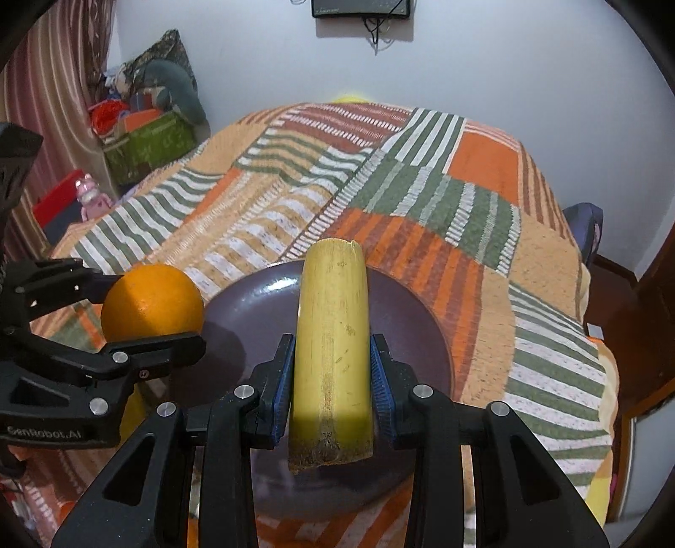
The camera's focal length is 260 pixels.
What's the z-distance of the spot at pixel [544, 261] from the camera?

roughly 9.4 in

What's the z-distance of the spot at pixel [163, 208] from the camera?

roughly 12.7 in

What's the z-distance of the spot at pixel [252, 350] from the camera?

roughly 7.0 in

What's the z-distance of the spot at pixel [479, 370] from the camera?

roughly 6.1 in

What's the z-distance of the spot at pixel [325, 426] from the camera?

roughly 3.1 in

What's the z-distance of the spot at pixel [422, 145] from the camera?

roughly 14.0 in

